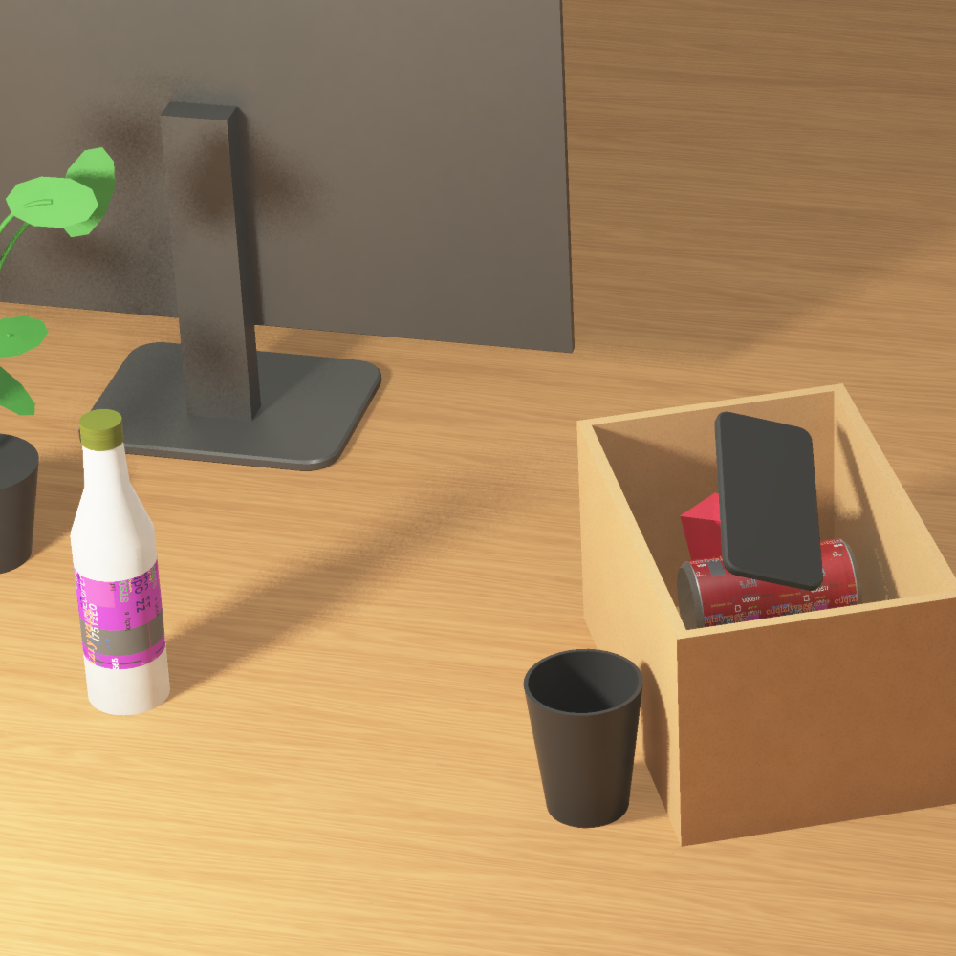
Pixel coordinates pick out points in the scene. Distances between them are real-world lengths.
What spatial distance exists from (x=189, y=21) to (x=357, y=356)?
37.6 cm

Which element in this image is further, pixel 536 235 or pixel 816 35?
pixel 816 35

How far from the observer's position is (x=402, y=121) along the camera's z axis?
3139mm

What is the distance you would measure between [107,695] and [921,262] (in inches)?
36.17

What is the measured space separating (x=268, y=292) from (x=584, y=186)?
1.595ft

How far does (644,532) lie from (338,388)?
0.423 meters

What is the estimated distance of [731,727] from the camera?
2.736 metres

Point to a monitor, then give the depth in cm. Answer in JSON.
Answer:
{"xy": [291, 197], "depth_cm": 319.9}

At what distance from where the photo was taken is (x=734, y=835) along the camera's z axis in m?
2.783

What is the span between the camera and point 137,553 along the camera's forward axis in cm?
288.3

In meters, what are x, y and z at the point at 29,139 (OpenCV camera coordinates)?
(-0.358, -0.270, 3.234)

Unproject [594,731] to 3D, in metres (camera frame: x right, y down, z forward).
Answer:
(0.079, 0.172, 2.748)

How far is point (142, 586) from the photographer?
2.899 metres

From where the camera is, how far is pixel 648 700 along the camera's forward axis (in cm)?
282.1

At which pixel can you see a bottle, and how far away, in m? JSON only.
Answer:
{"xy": [117, 578], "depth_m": 2.886}

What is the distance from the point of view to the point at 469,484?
320.5 centimetres

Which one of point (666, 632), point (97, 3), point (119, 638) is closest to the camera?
point (666, 632)

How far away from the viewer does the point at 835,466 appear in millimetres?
2996

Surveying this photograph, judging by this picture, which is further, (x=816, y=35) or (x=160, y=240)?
(x=816, y=35)
